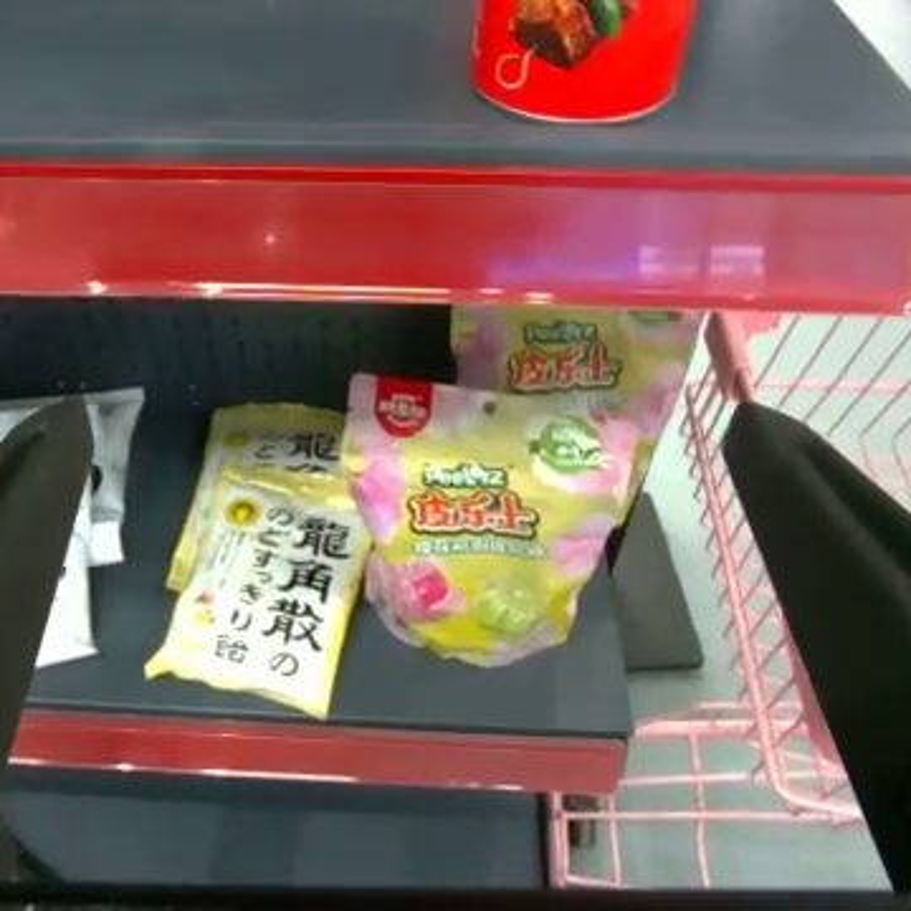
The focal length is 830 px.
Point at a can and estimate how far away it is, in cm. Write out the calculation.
Position in the image: (578, 59)
Endpoints: (474, 61), (681, 61)
Span in pixels = 681 - 474 = 207 px
Real span ≈ 6.1 cm
Depth = focal length × real span / span in pixels = 830 × 6.1 / 207 = 24.5 cm
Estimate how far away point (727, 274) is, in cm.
25.2
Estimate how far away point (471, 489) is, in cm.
50.3
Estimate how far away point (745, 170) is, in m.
0.240
